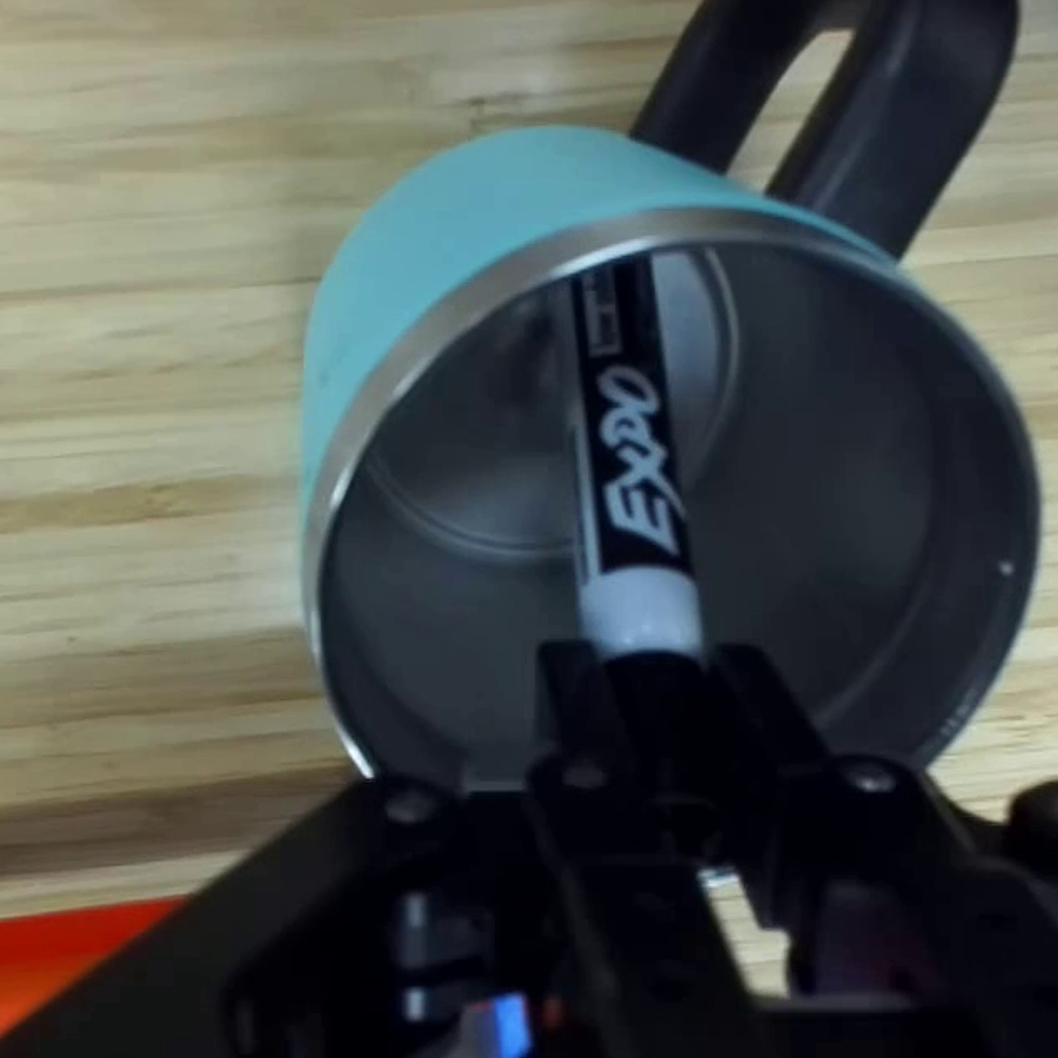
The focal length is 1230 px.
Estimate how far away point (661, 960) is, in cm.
9.2
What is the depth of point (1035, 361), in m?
0.26
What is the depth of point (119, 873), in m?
0.30
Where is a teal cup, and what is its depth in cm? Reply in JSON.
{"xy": [846, 418], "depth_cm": 19.9}
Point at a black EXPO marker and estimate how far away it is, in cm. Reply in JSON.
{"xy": [637, 594], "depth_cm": 16.5}
